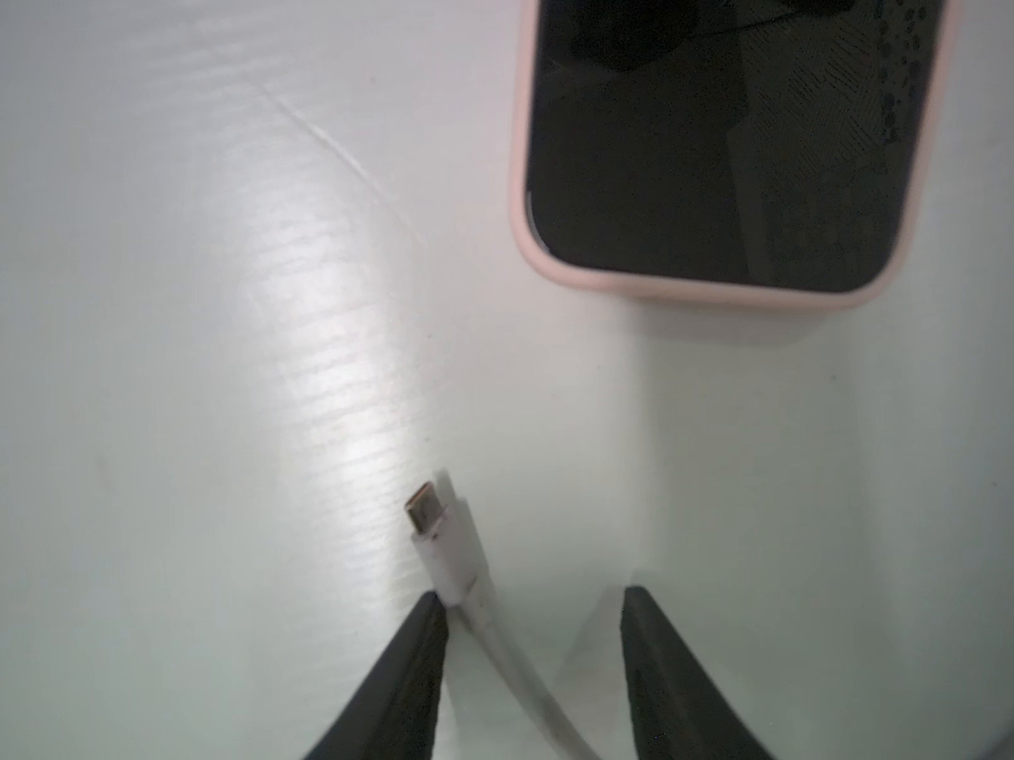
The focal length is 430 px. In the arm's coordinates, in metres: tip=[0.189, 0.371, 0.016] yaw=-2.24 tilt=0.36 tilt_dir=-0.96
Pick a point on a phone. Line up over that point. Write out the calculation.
Phone: pixel (724, 130)
Going straight down, the gripper lands at: (530, 601)
Error right in the image ≈ 0.035 m
Error up in the image ≈ 0.096 m
Image right, in the arm's axes = (cos(yaw), sin(yaw)) = (cos(-2.24), sin(-2.24)) = (-0.620, -0.784)
Image up, in the arm's axes = (-sin(yaw), cos(yaw)) = (0.784, -0.620)
Move = error right × image right + error up × image up = 0.035 × (-0.620, -0.784) + 0.096 × (0.784, -0.620) = (0.054, -0.087) m
New position = tip + move = (0.189, 0.371) + (0.054, -0.087) = (0.243, 0.284) m
Length of the move = √(0.054² + (-0.087)²) = 0.102 m
Lined up before the move (within 0.02 m)? 0.102 ≥ 0.02, so no
